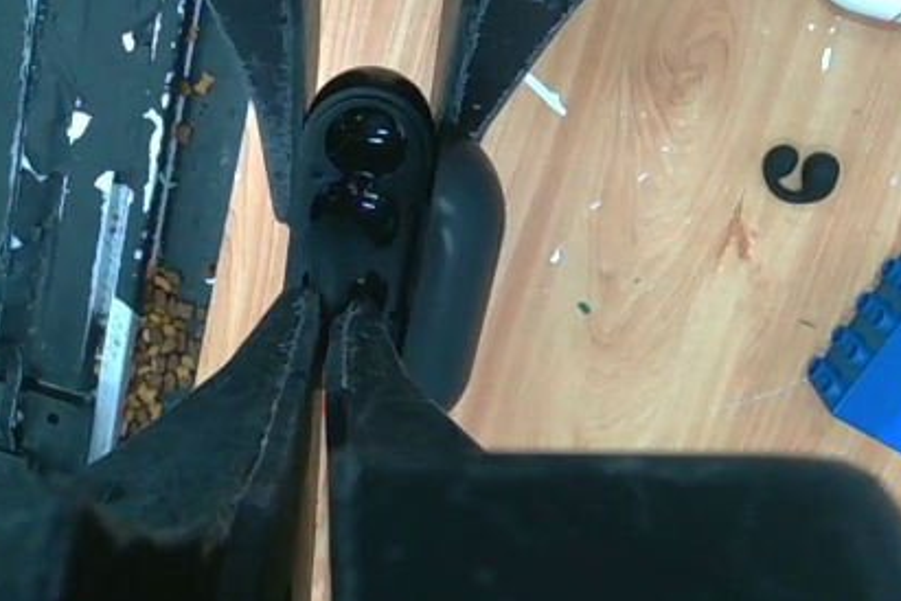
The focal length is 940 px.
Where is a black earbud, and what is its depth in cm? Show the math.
Position in the image: (779, 163)
Opposite edges: (761, 168), (836, 183)
Span in the image = √((836 - 761)² + (183 - 168)²) = 76 px
Physical span ≈ 2.7 cm
Depth = focal length × physical span / span in the image = 940 × 2.7 / 76 = 33.4 cm
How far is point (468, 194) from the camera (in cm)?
15.9
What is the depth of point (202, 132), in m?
0.41
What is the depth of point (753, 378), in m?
0.38
